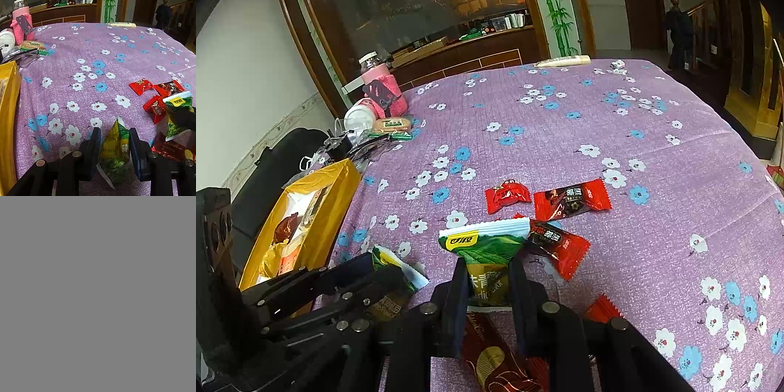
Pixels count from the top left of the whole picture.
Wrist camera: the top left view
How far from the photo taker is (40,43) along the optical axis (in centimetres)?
32.0

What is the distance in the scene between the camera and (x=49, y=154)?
4.91 inches

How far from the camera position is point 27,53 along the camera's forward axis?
0.832 feet

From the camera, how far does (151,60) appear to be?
290 mm

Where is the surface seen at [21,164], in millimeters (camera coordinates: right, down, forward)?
(-98, 81, 113)

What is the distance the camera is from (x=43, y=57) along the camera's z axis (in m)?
0.279

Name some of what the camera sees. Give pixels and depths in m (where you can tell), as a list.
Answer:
- green pea packet (115, 152): 0.092 m
- yellow box (7, 101)

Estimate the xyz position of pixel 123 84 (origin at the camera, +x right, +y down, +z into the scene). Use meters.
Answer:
(0.046, -0.024, 0.217)

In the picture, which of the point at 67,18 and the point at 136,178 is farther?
the point at 67,18

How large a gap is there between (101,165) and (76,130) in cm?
6.5

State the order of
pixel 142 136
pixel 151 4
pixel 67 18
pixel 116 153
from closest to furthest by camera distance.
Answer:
1. pixel 116 153
2. pixel 142 136
3. pixel 67 18
4. pixel 151 4

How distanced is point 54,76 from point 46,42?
212 mm

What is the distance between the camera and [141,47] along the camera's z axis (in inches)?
13.40

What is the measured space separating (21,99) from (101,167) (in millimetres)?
162

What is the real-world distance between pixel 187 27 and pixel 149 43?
312.3cm

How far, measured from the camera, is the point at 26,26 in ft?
0.987

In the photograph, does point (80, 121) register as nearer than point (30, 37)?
Yes

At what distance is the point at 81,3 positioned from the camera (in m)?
0.848
